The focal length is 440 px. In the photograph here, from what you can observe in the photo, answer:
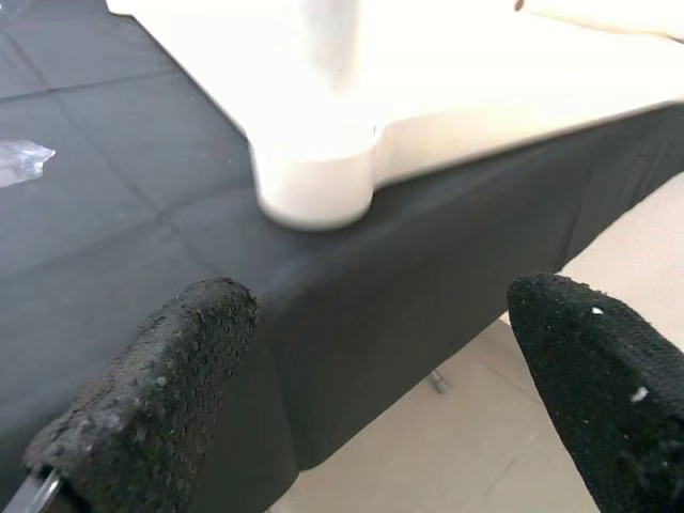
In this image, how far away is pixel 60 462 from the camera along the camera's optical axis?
0.050m

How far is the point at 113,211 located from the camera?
0.211 m

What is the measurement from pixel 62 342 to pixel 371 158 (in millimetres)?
138

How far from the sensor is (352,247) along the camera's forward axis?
0.199m

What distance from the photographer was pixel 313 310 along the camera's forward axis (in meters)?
0.184

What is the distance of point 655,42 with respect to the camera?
1.144ft

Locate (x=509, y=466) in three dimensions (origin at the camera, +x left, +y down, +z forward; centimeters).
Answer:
(-29.8, 37.8, 76.9)

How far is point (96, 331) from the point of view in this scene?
158mm

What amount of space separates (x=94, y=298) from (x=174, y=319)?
117mm

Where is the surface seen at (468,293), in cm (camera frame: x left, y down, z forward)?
(-7.4, 2.2, 25.4)

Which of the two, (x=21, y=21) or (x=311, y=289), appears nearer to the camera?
(x=311, y=289)

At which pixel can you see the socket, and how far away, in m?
(314, 176), 0.176 m

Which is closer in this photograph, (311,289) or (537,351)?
(537,351)

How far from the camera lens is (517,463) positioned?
772 millimetres

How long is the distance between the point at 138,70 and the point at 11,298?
0.851ft

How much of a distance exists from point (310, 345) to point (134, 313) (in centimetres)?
7.1

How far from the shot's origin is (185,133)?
27.7cm

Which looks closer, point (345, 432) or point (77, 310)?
point (77, 310)
